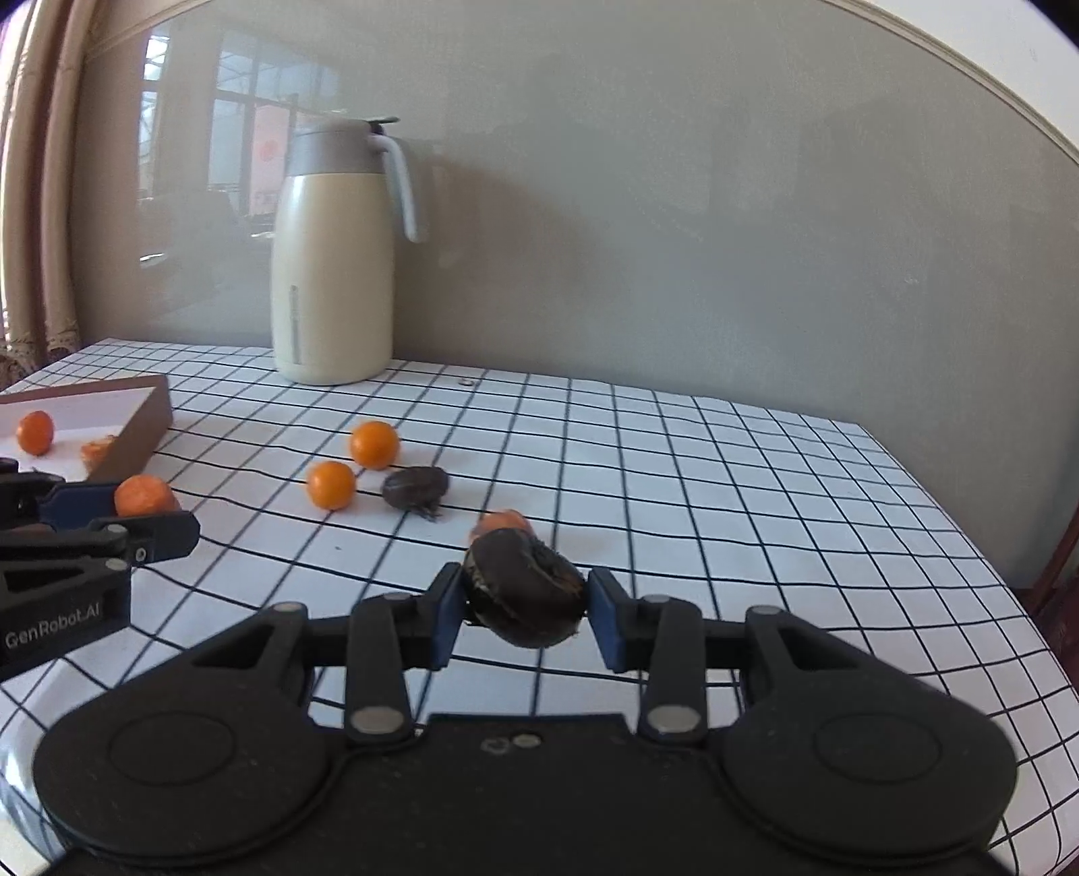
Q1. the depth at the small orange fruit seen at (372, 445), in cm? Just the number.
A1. 34.3

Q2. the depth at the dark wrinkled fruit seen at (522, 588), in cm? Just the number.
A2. 12.8

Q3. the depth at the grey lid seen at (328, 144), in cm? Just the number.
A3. 38.4

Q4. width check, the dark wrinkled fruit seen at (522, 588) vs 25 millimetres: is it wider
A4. Yes.

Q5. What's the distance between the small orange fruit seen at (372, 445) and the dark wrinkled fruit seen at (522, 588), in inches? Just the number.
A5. 9.6

